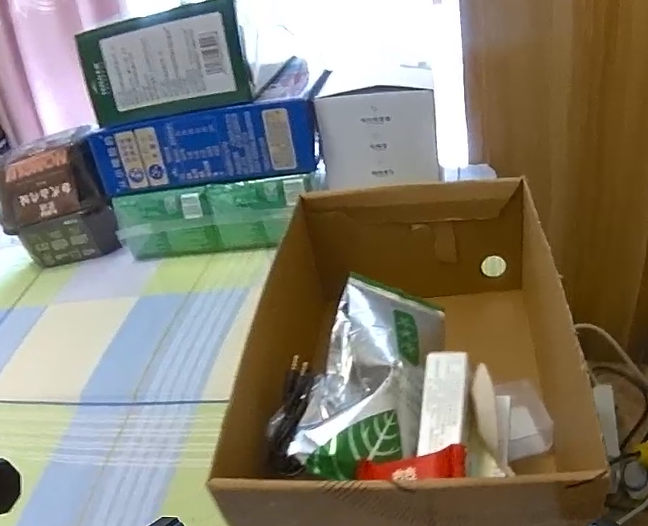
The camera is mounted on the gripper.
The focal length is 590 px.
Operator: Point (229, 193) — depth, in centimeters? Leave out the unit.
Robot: 67.9
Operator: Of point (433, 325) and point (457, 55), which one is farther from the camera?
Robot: point (457, 55)
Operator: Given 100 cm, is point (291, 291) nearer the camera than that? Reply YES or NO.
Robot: YES
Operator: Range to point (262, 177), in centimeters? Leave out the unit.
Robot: 66.1
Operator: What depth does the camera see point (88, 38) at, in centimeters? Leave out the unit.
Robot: 61.3
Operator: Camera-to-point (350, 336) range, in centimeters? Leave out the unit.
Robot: 41.5
